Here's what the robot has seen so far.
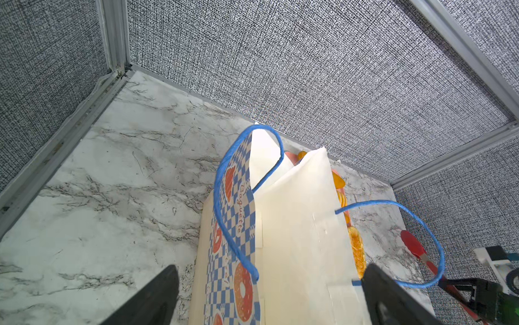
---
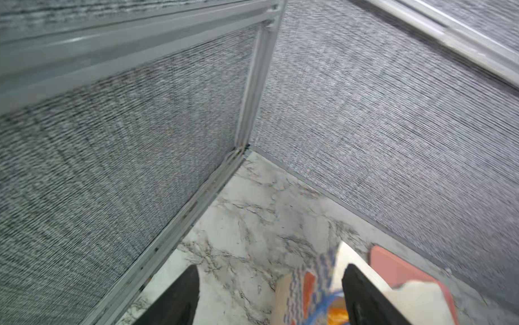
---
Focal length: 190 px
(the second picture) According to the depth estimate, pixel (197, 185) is 0.558 meters from the camera.
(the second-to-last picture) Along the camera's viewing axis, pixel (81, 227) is 0.331 meters out.
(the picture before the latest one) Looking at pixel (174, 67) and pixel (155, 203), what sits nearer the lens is pixel (155, 203).
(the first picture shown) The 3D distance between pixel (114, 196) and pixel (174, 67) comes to 0.378 meters.
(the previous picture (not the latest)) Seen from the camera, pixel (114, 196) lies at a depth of 0.373 meters.
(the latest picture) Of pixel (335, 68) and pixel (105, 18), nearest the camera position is pixel (105, 18).
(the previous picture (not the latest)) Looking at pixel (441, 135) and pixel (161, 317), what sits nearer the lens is pixel (161, 317).
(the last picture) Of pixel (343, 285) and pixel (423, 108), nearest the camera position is pixel (343, 285).
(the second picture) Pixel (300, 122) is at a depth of 0.595 meters.
